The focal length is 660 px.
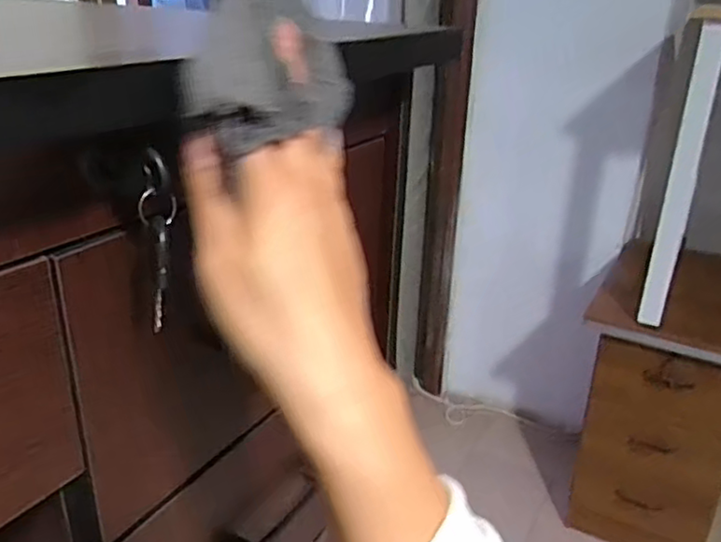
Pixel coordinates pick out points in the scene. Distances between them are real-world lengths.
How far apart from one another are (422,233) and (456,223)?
13.6 cm

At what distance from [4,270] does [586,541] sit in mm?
1917

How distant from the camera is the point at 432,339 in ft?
8.39

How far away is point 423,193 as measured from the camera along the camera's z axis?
2.42 meters

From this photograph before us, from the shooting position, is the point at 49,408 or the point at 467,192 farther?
the point at 467,192

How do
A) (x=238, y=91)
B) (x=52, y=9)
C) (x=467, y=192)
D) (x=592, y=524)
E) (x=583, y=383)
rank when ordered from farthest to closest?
(x=467, y=192), (x=592, y=524), (x=583, y=383), (x=52, y=9), (x=238, y=91)

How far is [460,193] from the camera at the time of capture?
2375 millimetres

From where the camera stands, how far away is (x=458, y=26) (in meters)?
2.16

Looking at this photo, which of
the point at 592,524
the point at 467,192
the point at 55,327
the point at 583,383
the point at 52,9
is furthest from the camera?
the point at 467,192

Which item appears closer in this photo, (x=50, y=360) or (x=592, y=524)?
(x=50, y=360)

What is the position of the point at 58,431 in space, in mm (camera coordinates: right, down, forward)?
(-142, 75, 309)

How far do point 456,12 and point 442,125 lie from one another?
1.214 ft

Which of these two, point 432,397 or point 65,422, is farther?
point 432,397

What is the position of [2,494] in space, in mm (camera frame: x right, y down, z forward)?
(-158, 99, 291)

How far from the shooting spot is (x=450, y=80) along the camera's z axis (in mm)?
2217

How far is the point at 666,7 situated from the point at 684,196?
72.3 cm

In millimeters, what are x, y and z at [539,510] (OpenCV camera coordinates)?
(503, 674, 1853)

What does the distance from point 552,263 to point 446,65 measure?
29.93 inches

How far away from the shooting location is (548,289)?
2.30m

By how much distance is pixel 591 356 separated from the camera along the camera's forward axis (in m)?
1.82

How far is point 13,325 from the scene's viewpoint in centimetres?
27.8

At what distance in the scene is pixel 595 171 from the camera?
213.4 cm

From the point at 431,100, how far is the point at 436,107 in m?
0.03
